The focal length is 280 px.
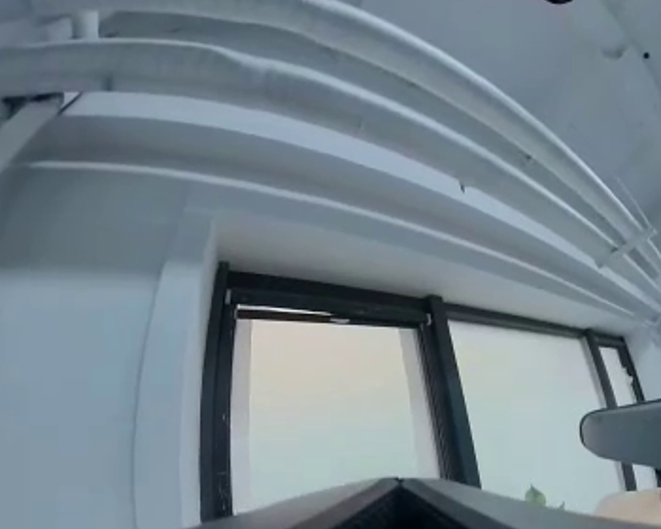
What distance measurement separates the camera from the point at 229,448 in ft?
2.29

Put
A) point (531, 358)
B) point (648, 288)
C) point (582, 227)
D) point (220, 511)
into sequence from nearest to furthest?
point (220, 511), point (582, 227), point (531, 358), point (648, 288)

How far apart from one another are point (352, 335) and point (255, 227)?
0.53 meters

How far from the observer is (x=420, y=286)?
1179 mm

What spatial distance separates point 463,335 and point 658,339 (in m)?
2.88

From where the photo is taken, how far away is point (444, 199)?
43.20 inches

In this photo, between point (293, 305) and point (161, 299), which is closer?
point (161, 299)

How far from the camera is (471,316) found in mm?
1291

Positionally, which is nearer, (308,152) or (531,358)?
(308,152)

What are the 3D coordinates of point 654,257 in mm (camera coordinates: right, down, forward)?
(2141, -204, 1217)

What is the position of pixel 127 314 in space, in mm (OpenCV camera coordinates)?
(-460, 89, 597)

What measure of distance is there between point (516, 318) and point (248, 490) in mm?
1574

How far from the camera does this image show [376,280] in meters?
1.14

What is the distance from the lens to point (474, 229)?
3.989ft

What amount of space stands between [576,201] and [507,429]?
1131mm

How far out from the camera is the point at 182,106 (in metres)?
0.88

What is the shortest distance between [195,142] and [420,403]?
1.21 metres

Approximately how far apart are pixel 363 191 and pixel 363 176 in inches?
2.71

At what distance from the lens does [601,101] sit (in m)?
1.62

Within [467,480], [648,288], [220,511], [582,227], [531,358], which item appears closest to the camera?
[220,511]

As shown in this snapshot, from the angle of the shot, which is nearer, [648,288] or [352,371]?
[352,371]

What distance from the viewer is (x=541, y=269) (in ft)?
4.31

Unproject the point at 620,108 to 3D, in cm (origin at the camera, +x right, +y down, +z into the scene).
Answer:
(227.3, -151.8, 160.9)
